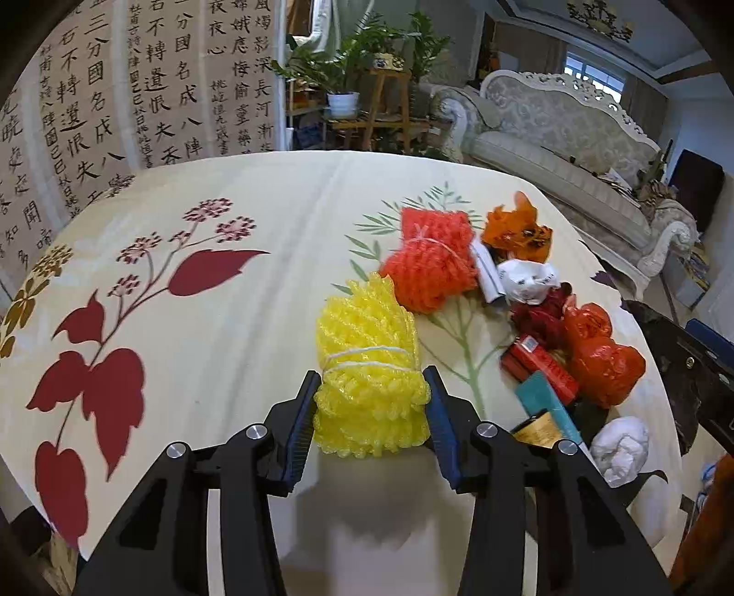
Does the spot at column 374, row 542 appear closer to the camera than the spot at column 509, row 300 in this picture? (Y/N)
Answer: Y
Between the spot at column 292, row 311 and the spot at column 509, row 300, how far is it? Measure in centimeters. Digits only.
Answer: 14.0
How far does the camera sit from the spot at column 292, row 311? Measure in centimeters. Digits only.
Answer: 17.2
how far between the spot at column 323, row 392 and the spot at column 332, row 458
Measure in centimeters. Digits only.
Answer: 4.4
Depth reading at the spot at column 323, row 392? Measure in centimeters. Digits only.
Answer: 9.8
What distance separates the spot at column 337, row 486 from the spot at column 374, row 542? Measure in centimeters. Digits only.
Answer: 3.2
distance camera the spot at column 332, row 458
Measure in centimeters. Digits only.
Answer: 11.7
